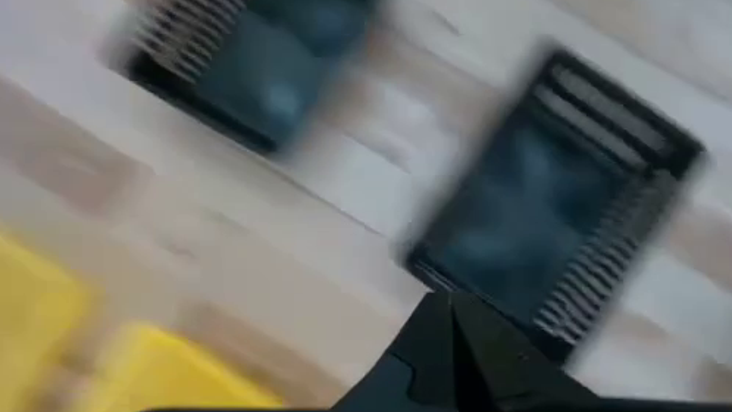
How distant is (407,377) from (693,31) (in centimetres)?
38.8

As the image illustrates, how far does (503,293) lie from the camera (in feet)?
0.961

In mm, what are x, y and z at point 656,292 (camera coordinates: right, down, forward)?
(198, 58, 310)

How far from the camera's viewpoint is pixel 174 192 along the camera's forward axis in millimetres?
330

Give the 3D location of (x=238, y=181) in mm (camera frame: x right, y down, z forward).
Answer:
(-85, -16, 329)

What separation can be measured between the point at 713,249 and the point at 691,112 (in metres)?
0.098

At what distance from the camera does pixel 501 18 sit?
1.121 ft

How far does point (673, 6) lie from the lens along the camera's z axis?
1.113ft

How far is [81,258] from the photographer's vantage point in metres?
0.326

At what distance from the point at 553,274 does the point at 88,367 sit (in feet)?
1.003

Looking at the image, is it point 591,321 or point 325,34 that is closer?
point 591,321

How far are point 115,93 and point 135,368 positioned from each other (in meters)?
0.189

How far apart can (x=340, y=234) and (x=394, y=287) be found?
51 millimetres

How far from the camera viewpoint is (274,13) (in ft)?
1.124

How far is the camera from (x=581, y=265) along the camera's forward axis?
0.292m

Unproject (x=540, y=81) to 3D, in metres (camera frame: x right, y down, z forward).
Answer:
(0.114, -0.081, 0.308)

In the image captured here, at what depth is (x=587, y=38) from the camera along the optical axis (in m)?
0.338

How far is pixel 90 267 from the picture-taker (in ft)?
1.065

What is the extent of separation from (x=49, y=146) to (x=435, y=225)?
0.266 metres
